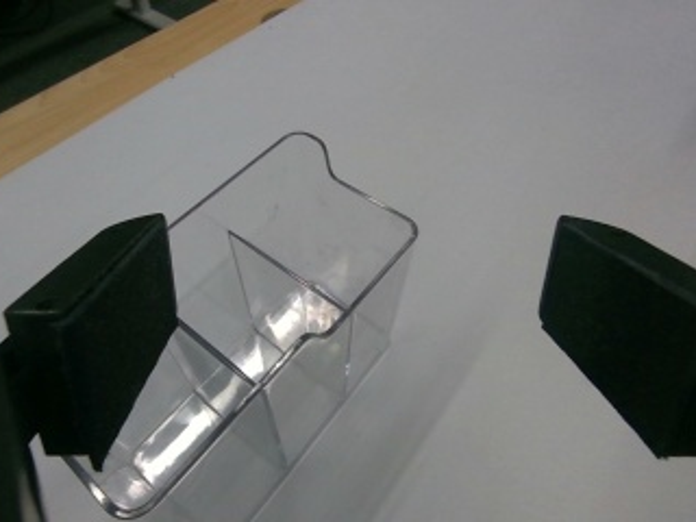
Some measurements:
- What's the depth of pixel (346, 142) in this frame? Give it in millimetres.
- 336mm
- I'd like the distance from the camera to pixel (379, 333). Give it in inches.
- 8.4in
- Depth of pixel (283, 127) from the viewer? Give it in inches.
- 13.6in
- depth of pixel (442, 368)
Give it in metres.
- 0.237m
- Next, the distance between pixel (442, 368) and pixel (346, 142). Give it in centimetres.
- 17.6cm
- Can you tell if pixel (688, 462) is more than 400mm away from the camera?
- No
